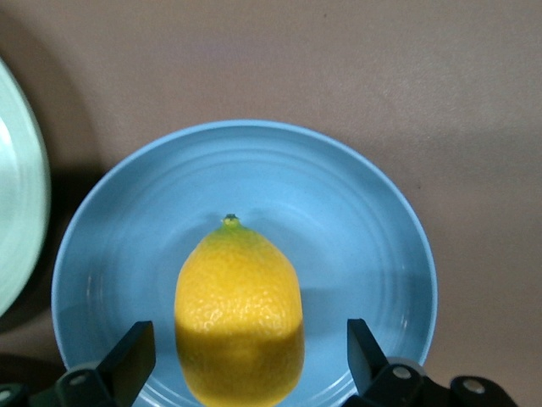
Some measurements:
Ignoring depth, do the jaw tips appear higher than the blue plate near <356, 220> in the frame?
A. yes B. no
B.
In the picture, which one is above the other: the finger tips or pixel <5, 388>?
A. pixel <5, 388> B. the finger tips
B.
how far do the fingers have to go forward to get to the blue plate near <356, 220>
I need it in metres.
0.012 metres
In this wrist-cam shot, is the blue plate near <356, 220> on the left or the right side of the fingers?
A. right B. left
A.
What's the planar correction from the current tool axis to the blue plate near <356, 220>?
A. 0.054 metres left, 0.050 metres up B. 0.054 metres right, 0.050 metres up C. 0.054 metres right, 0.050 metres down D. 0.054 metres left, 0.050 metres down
B.
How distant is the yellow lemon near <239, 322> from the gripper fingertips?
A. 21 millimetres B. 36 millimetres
B.
